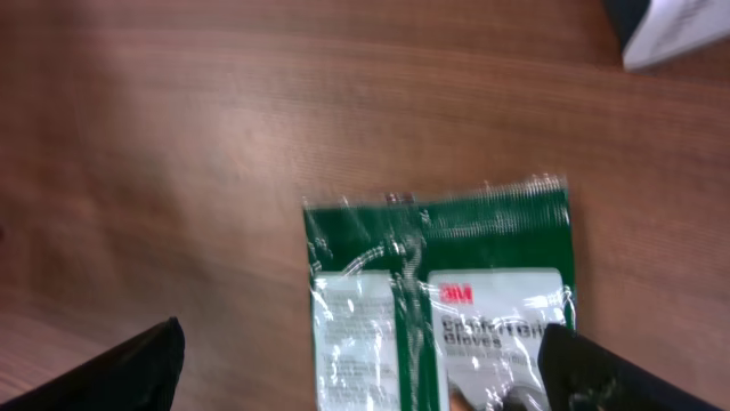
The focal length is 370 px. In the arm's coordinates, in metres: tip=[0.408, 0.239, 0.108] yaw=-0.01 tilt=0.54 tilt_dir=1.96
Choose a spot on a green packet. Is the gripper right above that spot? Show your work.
Green packet: at (441, 274)
Spot straight below the gripper: (404, 284)
Gap right in the image ≈ 0.019 m
Gap up in the image ≈ 0.006 m
Image right, in the arm's axes = (cos(yaw), sin(yaw)) = (cos(-0.01), sin(-0.01)) = (1.000, -0.010)
Image up, in the arm's axes = (-sin(yaw), cos(yaw)) = (0.010, 1.000)
Move = gap right × image right + gap up × image up = 0.019 × (1.000, -0.010) + 0.006 × (0.010, 1.000) = (0.019, 0.006) m
Target = tip + move = (0.408, 0.239) + (0.019, 0.006) = (0.427, 0.245) m
Distance to move = √(0.019² + 0.006²) = 0.01992 m
Lined up (within 0.02 m)? 0.01992 < 0.02, so yes
